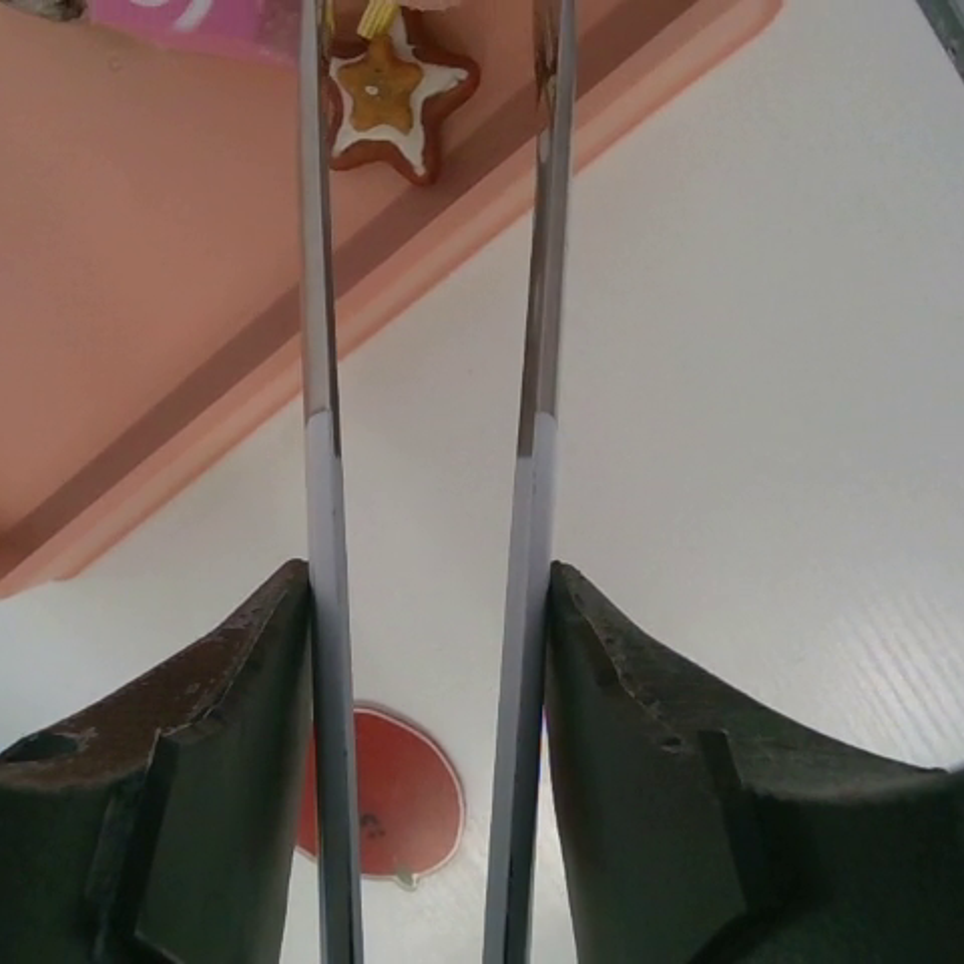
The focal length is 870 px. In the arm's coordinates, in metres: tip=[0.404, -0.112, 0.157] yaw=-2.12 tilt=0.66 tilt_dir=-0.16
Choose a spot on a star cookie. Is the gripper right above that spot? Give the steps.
Star cookie: pixel (386, 83)
Where the gripper would land: (564, 410)
Error right in the image: about -0.047 m
Error up in the image: about 0.096 m
Image right, in the arm's axes = (cos(yaw), sin(yaw)) = (cos(-2.12), sin(-2.12)) = (-0.522, -0.853)
Image up, in the arm's axes = (-sin(yaw), cos(yaw)) = (0.853, -0.522)
Move = error right * image right + error up * image up = -0.047 * (-0.522, -0.853) + 0.096 * (0.853, -0.522) = (0.106, -0.010) m
New position = tip + move = (0.404, -0.112) + (0.106, -0.010) = (0.510, -0.122) m
Length of the move = sqrt(0.106^2 + (-0.010)^2) = 0.106 m
Lined up (within 0.02 m)? 0.106 >= 0.02, so no
